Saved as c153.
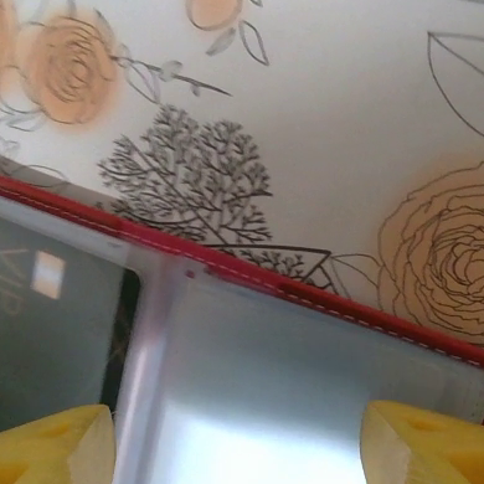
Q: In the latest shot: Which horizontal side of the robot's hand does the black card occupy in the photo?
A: left
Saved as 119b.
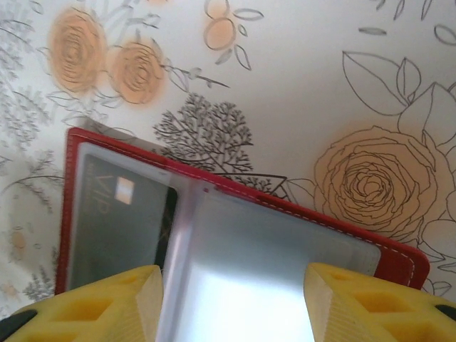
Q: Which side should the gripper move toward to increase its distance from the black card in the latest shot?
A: right
